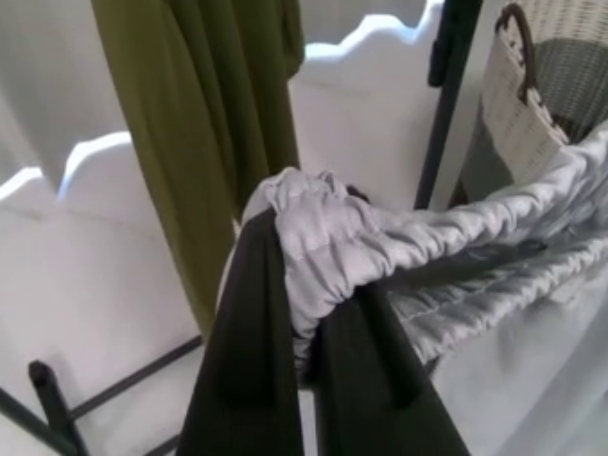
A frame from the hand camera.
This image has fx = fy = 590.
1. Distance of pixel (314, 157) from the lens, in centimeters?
134.2 centimeters
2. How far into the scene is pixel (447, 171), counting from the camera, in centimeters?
129.5 centimeters
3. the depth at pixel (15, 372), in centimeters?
104.1 centimeters
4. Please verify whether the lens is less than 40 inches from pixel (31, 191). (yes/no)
no
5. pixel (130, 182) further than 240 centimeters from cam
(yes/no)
no
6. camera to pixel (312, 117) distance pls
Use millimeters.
1424 millimeters
